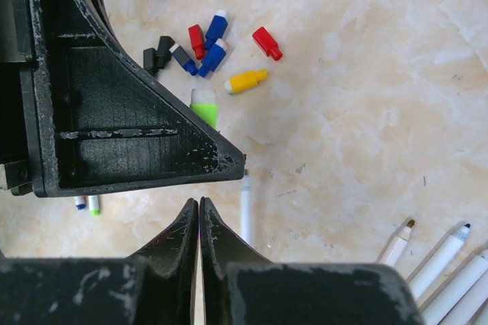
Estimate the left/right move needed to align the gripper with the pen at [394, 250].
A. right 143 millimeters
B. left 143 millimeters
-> A. right 143 millimeters
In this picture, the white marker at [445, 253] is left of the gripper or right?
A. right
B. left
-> A. right
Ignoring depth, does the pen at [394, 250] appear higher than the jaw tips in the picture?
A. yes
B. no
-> B. no
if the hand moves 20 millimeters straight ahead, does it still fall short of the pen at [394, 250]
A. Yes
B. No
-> B. No
